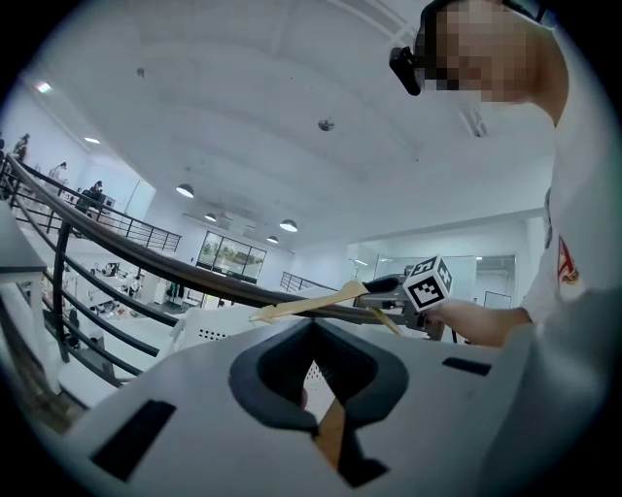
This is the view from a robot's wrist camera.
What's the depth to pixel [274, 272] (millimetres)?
6760 millimetres
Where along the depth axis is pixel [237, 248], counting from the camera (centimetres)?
636.8 centimetres
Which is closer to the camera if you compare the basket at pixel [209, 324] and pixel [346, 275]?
the basket at pixel [209, 324]
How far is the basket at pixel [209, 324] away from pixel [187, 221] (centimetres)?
774.8 centimetres
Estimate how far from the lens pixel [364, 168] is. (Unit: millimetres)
2920 millimetres
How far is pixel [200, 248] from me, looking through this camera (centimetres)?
588.7 centimetres
